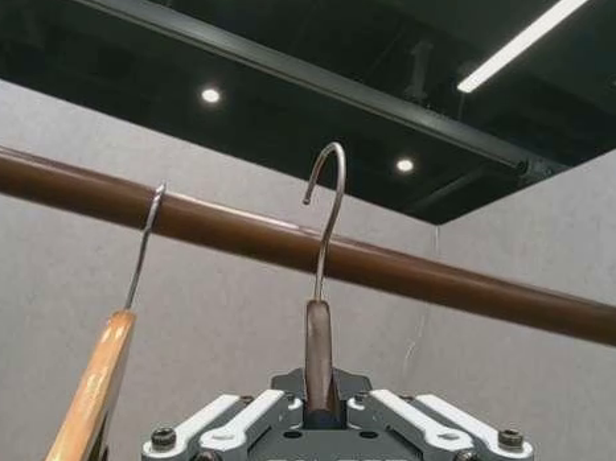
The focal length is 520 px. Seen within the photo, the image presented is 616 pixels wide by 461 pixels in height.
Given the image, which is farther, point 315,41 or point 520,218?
point 315,41

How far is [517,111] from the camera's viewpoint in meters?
3.746

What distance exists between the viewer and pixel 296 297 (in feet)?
6.634

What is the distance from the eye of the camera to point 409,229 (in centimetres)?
221.2

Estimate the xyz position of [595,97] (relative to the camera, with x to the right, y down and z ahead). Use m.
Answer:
(1.756, -0.812, 3.261)

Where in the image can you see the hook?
[339, 189]

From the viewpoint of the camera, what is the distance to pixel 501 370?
1.627 meters

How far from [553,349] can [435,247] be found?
85.0cm

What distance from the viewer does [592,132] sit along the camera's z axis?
11.929 feet

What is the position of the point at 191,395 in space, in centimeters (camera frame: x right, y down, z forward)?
(-42.5, 60.2, 183.6)

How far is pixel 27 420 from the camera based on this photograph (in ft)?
5.552

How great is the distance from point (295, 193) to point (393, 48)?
187.6 centimetres

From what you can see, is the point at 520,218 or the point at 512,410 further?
the point at 520,218

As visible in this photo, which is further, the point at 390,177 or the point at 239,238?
the point at 390,177

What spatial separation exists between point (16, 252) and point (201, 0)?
2.216 meters

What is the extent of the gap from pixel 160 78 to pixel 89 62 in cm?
46.6

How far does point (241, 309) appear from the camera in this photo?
1958mm

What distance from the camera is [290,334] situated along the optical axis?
78.37 inches
